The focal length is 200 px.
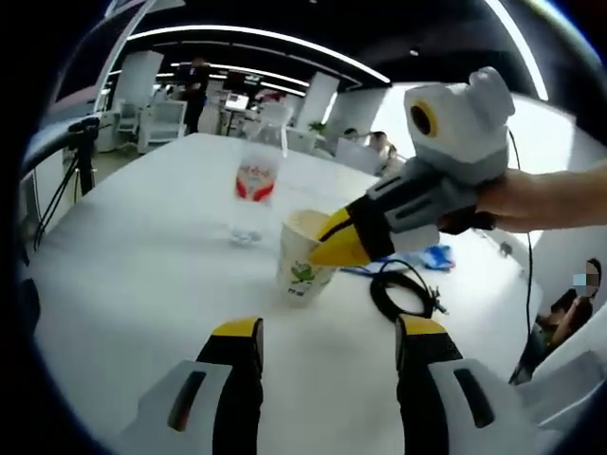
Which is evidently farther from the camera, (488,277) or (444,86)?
(488,277)

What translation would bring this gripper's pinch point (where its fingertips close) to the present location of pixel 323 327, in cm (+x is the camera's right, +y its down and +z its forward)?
(0.3, 4.3, 6.2)

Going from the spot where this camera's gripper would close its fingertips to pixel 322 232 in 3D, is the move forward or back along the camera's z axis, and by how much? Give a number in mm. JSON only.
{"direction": "forward", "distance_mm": 42}

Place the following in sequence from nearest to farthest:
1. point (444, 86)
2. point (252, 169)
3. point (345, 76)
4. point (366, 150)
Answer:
point (444, 86) < point (252, 169) < point (366, 150) < point (345, 76)

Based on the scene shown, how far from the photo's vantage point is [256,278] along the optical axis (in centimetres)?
21.0

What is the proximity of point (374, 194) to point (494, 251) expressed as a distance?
129.1 cm

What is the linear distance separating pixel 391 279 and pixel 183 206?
348 mm

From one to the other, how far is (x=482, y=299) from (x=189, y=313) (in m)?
0.55

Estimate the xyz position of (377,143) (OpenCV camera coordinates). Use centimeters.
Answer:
(59.7, -99.2, 199.8)

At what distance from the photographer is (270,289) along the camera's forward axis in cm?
20.4

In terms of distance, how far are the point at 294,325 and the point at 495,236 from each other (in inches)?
98.60

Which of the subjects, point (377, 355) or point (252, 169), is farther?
point (252, 169)

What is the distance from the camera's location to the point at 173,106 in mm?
1527

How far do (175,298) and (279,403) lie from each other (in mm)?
130

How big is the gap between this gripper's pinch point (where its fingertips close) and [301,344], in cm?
6.3

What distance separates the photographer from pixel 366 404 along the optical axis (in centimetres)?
12.3

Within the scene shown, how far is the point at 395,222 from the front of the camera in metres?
0.12

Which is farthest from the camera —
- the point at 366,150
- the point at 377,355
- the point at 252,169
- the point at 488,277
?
the point at 366,150

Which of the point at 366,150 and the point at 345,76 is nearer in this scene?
the point at 366,150

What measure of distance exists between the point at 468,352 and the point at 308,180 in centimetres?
58.1

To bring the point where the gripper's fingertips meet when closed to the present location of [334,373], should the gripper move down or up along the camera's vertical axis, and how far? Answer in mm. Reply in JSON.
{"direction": "down", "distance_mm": 70}

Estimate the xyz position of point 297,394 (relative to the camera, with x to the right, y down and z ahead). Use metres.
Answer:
(-0.020, 0.124, 0.118)

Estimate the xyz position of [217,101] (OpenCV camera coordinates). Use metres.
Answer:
(-2.149, -2.679, 3.009)

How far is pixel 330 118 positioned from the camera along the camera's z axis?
5.29 metres

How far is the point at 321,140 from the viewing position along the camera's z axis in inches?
124.12

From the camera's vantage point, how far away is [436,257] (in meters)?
0.43

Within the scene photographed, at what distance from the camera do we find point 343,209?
0.17 m
